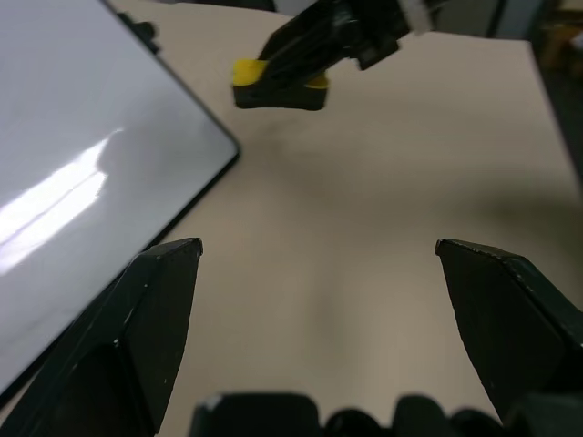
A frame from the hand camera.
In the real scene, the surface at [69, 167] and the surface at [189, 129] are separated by 8.3 cm, point to point.
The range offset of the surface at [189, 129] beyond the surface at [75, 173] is 6.0 cm.
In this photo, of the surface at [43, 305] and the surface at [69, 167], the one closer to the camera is the surface at [43, 305].
